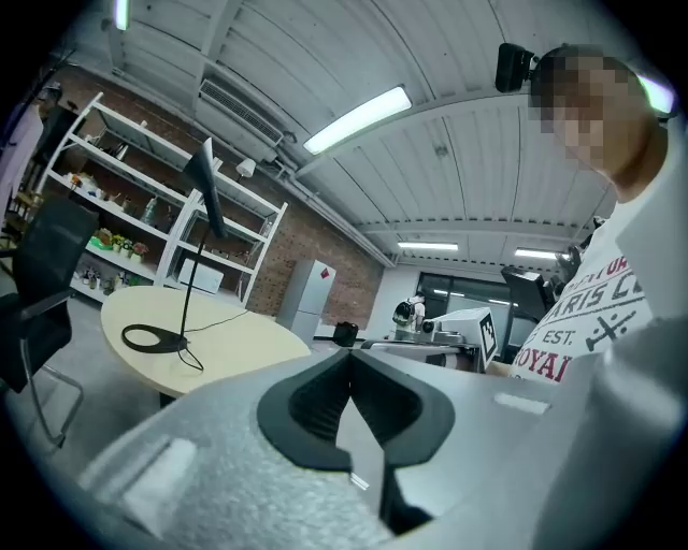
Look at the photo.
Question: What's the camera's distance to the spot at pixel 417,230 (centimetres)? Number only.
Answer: 272.5

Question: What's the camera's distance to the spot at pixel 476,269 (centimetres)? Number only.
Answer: 329.4

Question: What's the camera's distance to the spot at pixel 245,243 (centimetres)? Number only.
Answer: 215.0

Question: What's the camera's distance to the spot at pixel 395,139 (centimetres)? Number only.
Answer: 142.9

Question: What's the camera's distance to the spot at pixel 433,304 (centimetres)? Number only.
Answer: 401.2

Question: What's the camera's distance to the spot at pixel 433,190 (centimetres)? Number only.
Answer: 192.6

